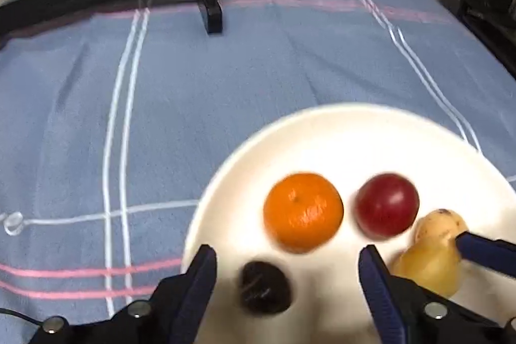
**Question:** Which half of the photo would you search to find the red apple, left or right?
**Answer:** right

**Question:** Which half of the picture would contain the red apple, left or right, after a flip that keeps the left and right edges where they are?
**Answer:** right

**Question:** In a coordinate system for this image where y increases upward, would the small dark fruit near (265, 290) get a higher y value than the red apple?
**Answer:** no

